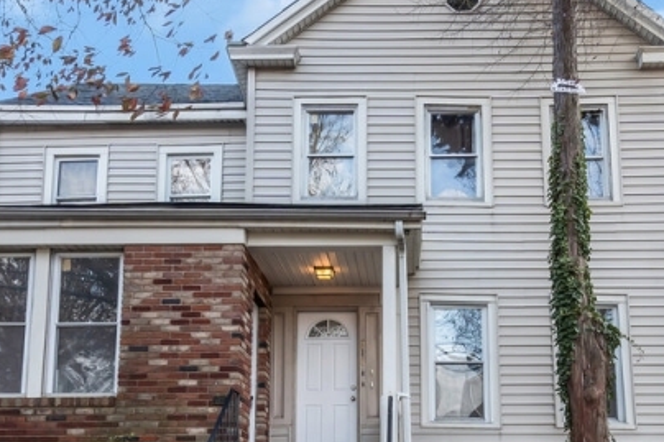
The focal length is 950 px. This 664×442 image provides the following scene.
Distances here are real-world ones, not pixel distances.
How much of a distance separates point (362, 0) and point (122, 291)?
624 cm

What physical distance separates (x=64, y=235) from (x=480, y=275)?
560 cm

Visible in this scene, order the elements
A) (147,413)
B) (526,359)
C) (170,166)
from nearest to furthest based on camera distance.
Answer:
(147,413) → (526,359) → (170,166)

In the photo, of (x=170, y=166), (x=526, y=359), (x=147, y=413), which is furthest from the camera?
(x=170, y=166)

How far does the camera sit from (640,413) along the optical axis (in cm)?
1245

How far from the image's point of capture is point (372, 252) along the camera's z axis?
11315 mm

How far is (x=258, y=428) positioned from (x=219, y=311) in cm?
224

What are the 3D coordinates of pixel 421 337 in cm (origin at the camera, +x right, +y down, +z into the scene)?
(120, 157, 1267)

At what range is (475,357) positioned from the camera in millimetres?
12764

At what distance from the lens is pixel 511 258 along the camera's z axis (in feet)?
42.8

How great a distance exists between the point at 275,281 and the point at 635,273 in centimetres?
489

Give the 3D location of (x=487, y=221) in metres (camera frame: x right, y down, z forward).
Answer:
(2.14, 0.01, 13.20)

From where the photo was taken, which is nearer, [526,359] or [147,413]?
[147,413]

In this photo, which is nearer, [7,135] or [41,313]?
[41,313]

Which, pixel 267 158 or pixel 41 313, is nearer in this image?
pixel 41 313

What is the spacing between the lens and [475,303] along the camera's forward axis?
42.3ft

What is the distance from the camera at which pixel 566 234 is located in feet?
38.2

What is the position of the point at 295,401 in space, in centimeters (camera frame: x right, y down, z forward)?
(-51, 248, 1287)

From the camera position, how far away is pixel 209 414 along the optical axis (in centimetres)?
994

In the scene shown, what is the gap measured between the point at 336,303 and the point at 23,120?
19.0ft

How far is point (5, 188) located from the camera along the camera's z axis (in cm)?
1472

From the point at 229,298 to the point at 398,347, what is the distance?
2434mm

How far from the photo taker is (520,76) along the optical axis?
13.9 m
